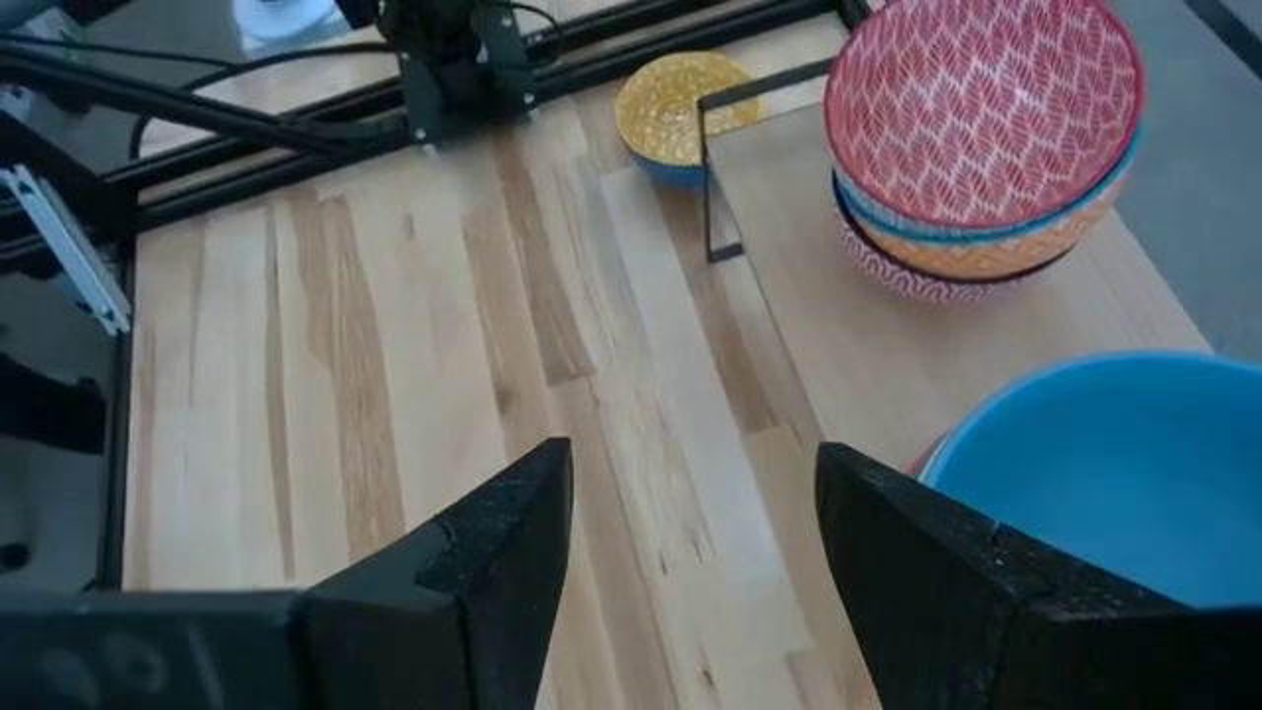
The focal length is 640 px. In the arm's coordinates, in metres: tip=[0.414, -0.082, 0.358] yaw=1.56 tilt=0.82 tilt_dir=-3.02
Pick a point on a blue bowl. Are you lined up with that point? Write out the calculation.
Blue bowl: pixel (1105, 474)
Spot straight below the gripper: (725, 621)
Offset right in the picture ≈ 0.153 m
Offset up in the picture ≈ 0.039 m
Picture right, in the arm's axes = (cos(yaw), sin(yaw)) = (cos(1.56), sin(1.56)) = (0.011, 1.000)
Picture up, in the arm's axes = (-sin(yaw), cos(yaw)) = (-1.000, 0.011)
Move = offset right × picture right + offset up × picture up = 0.153 × (0.011, 1.000) + 0.039 × (-1.000, 0.011) = (-0.037, 0.153) m
Target = tip + move = (0.414, -0.082) + (-0.037, 0.153) = (0.377, 0.071) m
Distance to move = √((-0.037)² + 0.153²) = 0.157 m
Lined up (within 0.02 m)? 0.157 ≥ 0.02, so no
